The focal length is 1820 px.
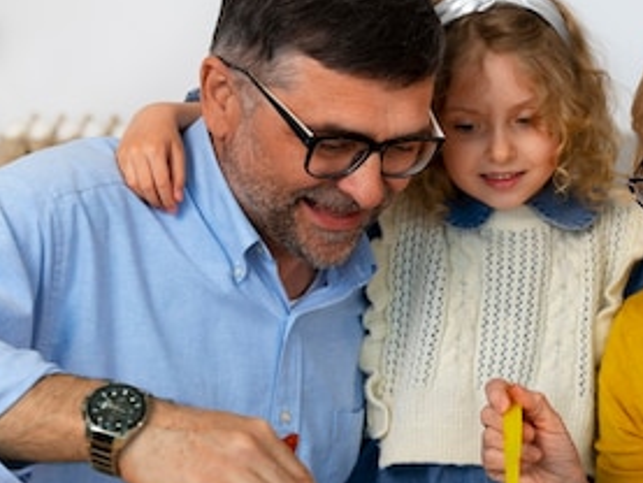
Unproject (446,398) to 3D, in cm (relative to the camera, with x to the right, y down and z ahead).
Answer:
(18, 22, 256)

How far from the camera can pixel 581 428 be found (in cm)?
253

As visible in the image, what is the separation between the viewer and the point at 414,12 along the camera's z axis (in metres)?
2.20

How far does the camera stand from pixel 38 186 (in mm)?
2289

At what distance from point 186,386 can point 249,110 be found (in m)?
0.38

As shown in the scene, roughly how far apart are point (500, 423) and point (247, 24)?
58 centimetres

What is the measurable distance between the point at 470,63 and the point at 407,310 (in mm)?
362

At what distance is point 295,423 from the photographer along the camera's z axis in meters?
2.43

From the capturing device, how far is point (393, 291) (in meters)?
2.60

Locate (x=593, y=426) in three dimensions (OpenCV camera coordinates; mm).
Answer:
(381, 259, 2538)

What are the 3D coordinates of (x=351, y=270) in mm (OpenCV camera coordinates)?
(41, 39, 2462)

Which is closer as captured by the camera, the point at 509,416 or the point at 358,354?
the point at 509,416

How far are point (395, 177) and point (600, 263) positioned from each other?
49cm

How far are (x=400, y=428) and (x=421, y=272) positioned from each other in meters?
0.23

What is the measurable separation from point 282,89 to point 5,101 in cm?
187

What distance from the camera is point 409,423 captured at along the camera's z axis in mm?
2548

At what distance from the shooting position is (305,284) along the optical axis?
2.48 meters

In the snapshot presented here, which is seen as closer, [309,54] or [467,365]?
[309,54]

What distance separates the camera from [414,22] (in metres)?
2.20

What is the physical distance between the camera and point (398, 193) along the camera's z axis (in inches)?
94.8
